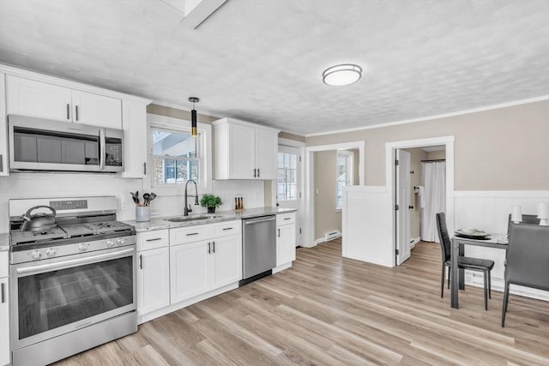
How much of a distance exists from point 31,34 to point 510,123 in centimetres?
488

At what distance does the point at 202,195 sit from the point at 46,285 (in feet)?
6.60

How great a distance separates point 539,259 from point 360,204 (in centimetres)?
250

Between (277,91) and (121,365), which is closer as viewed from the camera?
(121,365)

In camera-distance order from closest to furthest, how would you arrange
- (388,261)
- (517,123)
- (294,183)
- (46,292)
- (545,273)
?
(46,292), (545,273), (517,123), (388,261), (294,183)

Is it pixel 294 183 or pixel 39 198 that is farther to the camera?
pixel 294 183

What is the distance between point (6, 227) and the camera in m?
2.38

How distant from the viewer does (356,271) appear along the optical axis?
4.16m

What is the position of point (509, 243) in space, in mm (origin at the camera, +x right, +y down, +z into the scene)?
(2209, 565, 2561)

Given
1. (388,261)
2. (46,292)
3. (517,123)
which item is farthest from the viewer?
(388,261)

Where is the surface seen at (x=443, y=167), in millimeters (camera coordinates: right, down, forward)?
(3732, -340, 5992)

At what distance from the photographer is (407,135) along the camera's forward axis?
4.30 meters

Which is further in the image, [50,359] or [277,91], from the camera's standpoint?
[277,91]

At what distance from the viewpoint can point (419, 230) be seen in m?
6.25

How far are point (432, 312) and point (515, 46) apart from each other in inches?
99.0

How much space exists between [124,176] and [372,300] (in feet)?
10.1

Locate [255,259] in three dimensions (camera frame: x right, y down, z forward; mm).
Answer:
(-260, 1028, 3664)

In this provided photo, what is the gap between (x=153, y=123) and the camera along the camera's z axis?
3.38 metres

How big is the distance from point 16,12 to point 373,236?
4764 millimetres

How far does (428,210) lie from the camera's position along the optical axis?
6.18 m

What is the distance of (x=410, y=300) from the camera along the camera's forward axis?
10.3ft

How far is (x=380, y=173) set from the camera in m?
4.55

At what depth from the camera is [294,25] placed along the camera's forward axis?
175 centimetres
